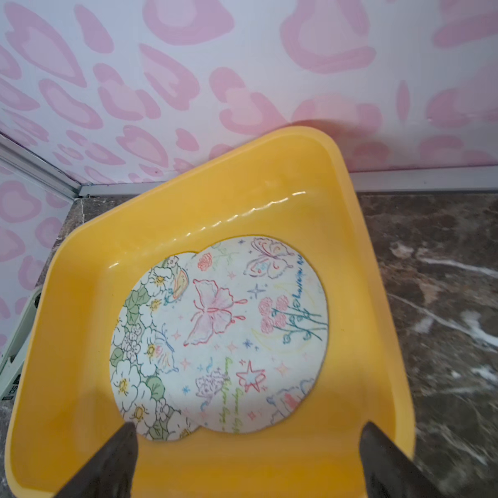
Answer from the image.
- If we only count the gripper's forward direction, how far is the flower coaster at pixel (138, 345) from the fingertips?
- Still 17.3 centimeters.
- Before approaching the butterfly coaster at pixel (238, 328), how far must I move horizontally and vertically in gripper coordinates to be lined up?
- Go 0.8 centimeters left and 8.9 centimeters down.
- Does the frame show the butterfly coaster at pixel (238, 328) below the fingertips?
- No.
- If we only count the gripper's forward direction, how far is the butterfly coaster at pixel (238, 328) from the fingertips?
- Still 13.9 centimeters.
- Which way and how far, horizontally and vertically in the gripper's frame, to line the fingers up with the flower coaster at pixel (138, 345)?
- Go 12.1 centimeters left and 14.2 centimeters down.
